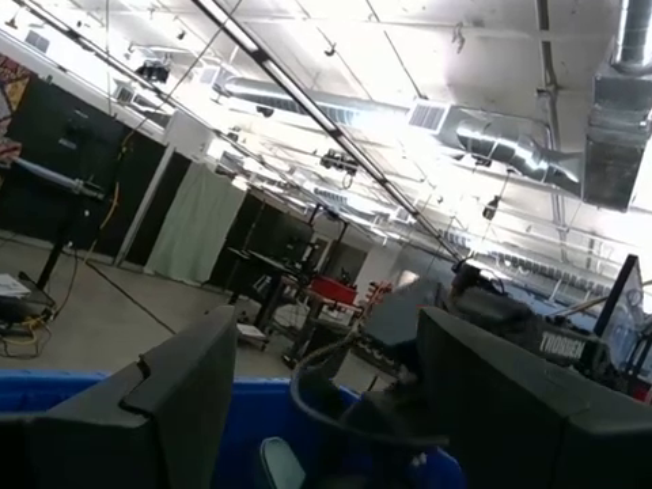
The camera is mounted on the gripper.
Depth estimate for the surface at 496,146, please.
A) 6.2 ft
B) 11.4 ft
B) 11.4 ft
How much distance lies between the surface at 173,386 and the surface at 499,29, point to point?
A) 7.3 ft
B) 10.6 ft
B) 10.6 ft
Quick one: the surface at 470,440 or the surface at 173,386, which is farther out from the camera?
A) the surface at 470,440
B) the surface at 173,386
A) the surface at 470,440
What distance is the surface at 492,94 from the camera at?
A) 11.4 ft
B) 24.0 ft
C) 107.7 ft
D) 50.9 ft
A) 11.4 ft
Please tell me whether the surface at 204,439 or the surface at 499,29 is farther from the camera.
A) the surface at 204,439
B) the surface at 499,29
B) the surface at 499,29
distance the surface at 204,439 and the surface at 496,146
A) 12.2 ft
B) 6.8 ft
A) 12.2 ft
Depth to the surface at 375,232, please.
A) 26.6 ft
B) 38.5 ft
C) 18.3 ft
C) 18.3 ft
